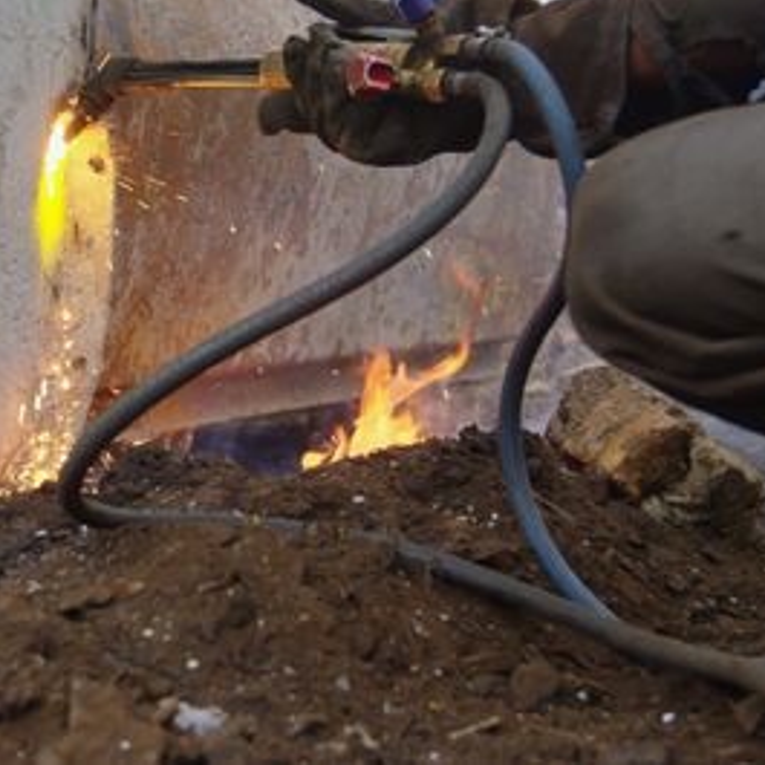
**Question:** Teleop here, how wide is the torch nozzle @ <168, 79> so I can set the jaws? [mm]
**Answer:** Around 25 mm across.

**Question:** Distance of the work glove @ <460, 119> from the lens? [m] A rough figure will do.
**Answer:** Roughly 1.59 m from the viewpoint.

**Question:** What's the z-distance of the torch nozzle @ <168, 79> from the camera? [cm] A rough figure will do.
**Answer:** 175 cm from the camera.

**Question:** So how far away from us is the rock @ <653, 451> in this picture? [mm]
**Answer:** The rock @ <653, 451> sits about 1903 mm away.

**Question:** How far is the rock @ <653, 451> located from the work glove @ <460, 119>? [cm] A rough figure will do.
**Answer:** 47 cm or so.

